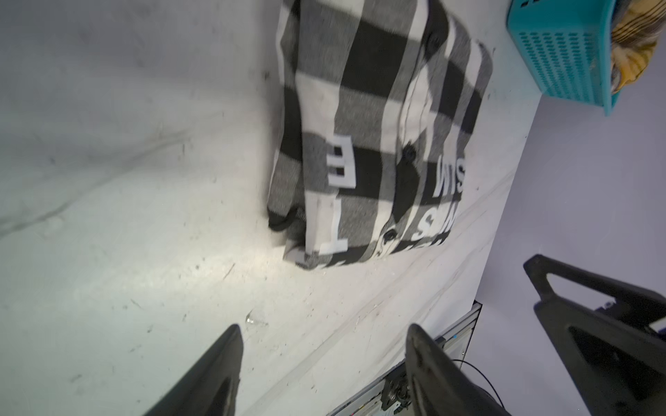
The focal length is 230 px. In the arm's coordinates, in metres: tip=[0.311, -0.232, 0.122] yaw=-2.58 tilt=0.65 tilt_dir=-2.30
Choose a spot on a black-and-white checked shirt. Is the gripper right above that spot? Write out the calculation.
Black-and-white checked shirt: at (385, 68)
Where the gripper would land: (241, 241)
Error right in the image ≈ 0.091 m
Error up in the image ≈ 0.112 m
Image right, in the arm's axes = (cos(yaw), sin(yaw)) = (cos(-2.58), sin(-2.58)) = (-0.846, -0.533)
Image up, in the arm's axes = (-sin(yaw), cos(yaw)) = (0.533, -0.846)
Move = error right × image right + error up × image up = 0.091 × (-0.846, -0.533) + 0.112 × (0.533, -0.846) = (-0.017, -0.143) m
Goal = tip + move = (0.311, -0.232) + (-0.017, -0.143) = (0.294, -0.375) m
Distance to move = √((-0.017)² + (-0.143)²) = 0.144 m
Lined up (within 0.02 m)? 0.144 ≥ 0.02, so no
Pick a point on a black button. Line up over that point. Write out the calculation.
Black button: at (389, 236)
Where the gripper would land: (241, 241)
Error right in the image ≈ 0.111 m
Error up in the image ≈ -0.008 m (as if seen from straight overhead; perspective puts the point's pixel above the landing spot)
Image right, in the arm's axes = (cos(yaw), sin(yaw)) = (cos(-2.58), sin(-2.58)) = (-0.846, -0.533)
Image up, in the arm's axes = (-sin(yaw), cos(yaw)) = (0.533, -0.846)
Move = error right × image right + error up × image up = 0.111 × (-0.846, -0.533) + (-0.008) × (0.533, -0.846) = (-0.098, -0.052) m
Goal = tip + move = (0.311, -0.232) + (-0.098, -0.052) = (0.213, -0.284) m
Distance to move = √((-0.098)² + (-0.052)²) = 0.111 m
Lined up already (within 0.02 m)? 0.111 ≥ 0.02, so no
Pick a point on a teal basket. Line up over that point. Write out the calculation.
Teal basket: at (560, 31)
Where the gripper would land: (241, 241)
Error right in the image ≈ 0.379 m
Error up in the image ≈ 0.181 m
Image right, in the arm's axes = (cos(yaw), sin(yaw)) = (cos(-2.58), sin(-2.58)) = (-0.846, -0.533)
Image up, in the arm's axes = (-sin(yaw), cos(yaw)) = (0.533, -0.846)
Move = error right × image right + error up × image up = 0.379 × (-0.846, -0.533) + 0.181 × (0.533, -0.846) = (-0.224, -0.355) m
Goal = tip + move = (0.311, -0.232) + (-0.224, -0.355) = (0.087, -0.587) m
Distance to move = √((-0.224)² + (-0.355)²) = 0.420 m
Lined up already (within 0.02 m)? 0.420 ≥ 0.02, so no
